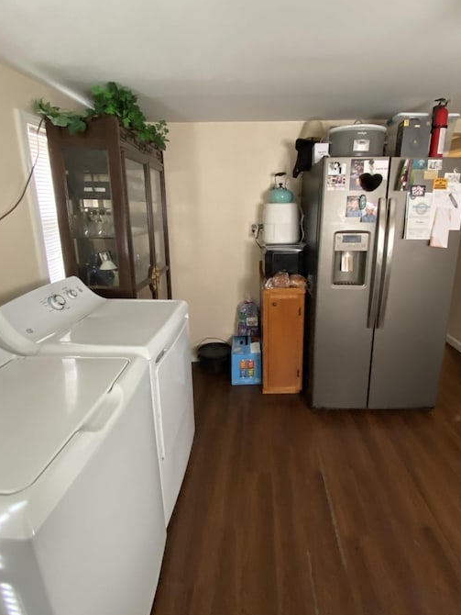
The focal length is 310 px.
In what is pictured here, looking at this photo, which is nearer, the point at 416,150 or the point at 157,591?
the point at 157,591

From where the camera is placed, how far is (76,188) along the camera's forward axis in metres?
1.93

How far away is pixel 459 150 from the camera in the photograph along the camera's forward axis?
9.28ft

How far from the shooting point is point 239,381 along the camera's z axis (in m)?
2.65

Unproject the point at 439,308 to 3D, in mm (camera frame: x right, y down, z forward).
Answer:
(1422, 4, 1995)

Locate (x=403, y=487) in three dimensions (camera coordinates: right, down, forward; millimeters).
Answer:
(945, 967, 1680)

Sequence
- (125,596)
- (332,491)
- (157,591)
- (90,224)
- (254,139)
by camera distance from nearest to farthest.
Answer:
1. (125,596)
2. (157,591)
3. (332,491)
4. (90,224)
5. (254,139)

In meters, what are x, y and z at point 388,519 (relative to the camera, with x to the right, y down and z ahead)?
(0.77, 1.02, 1.52)

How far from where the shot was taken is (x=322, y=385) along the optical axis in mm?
2222

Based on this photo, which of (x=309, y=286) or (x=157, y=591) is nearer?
(x=157, y=591)

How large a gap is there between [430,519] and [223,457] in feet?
3.64

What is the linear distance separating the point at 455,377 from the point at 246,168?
2.59m

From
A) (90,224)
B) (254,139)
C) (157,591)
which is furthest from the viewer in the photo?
(254,139)

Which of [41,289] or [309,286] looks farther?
[309,286]

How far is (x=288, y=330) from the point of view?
92.1 inches

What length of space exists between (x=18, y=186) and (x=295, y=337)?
1.94 meters

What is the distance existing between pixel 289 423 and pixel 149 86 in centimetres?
230

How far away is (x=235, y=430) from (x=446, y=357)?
7.49ft

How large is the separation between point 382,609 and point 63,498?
129 cm

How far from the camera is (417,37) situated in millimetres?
1118

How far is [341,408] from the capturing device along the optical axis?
2297mm

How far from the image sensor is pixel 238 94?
5.86 ft

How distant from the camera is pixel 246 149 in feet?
8.21
